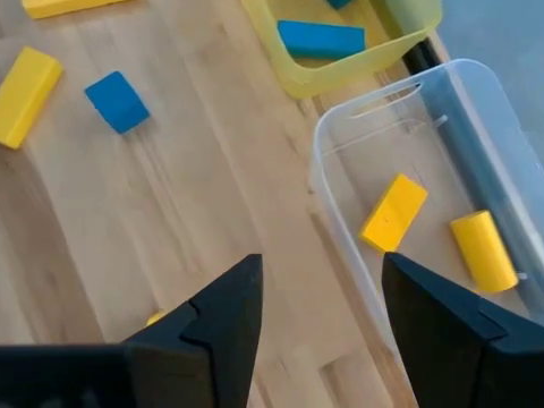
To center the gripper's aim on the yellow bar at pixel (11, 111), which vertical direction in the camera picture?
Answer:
up
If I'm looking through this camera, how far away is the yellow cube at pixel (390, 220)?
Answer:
0.294 metres
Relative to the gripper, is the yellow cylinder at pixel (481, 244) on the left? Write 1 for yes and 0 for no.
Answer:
0
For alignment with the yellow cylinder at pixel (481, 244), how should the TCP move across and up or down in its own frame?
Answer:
right 0.138 metres / down 0.076 metres
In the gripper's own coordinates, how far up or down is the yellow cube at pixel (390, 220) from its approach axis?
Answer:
down 0.059 metres
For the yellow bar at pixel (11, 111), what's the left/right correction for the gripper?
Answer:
left 0.222 metres
